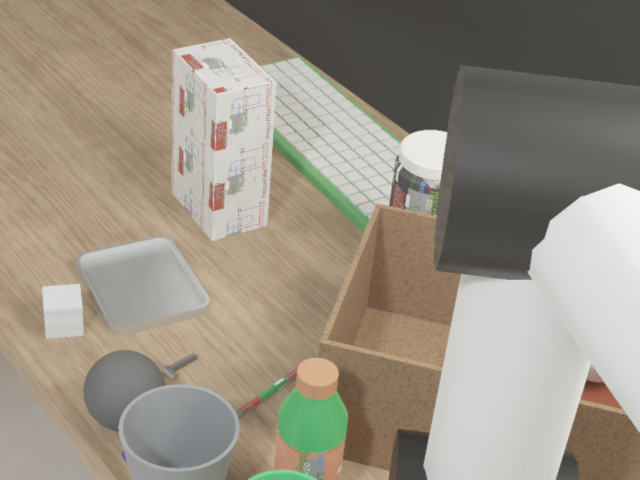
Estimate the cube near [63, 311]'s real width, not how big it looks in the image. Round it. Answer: 0.03 m
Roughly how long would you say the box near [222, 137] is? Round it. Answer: 0.20 m
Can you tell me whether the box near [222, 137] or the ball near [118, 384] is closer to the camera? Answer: the ball
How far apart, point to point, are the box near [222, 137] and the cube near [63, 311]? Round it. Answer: 0.23 m
